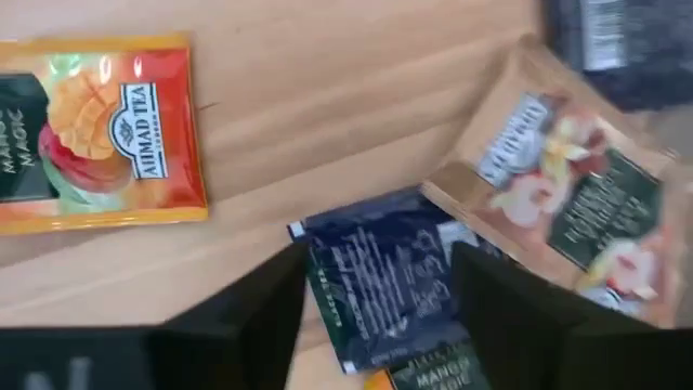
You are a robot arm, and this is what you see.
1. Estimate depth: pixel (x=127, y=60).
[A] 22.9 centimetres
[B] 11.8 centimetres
[B]
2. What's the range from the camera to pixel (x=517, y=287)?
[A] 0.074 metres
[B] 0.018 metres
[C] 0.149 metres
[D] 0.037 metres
[A]
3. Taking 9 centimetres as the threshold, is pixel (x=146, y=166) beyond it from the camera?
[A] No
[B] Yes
[B]
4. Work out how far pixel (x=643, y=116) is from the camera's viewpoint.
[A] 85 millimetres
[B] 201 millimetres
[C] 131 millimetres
[C]
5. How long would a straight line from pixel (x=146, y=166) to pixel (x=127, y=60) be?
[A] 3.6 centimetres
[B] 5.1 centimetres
[A]
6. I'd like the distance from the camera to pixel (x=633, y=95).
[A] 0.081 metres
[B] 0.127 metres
[B]
